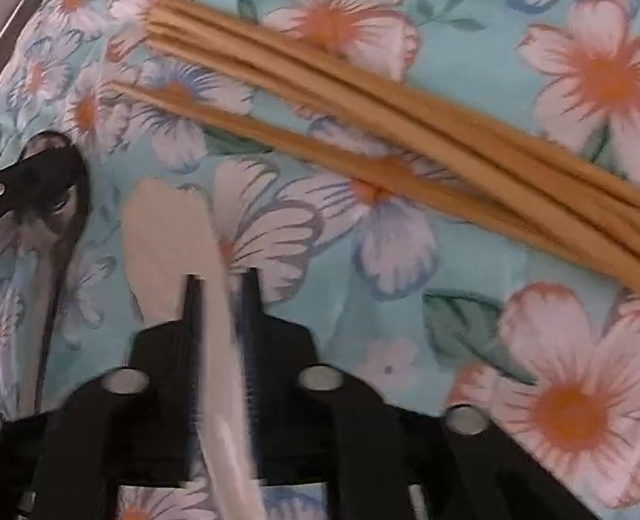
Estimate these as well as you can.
Range to point 497,311? No need to be exact.
Answer:
126 mm.
what is distance of point 608,191 to the camera
No need to be exact.
Answer:
121 mm from the camera.
Depth-wise, point 229,21 or point 557,78: which comes first?
Answer:
Pretty sure it's point 557,78.
Camera distance of point 331,401? No need to be exact.
Answer:
80 mm or so.
What's the depth to point 484,402? No need to be exact.
Answer:
The camera is 121 mm from point 484,402.
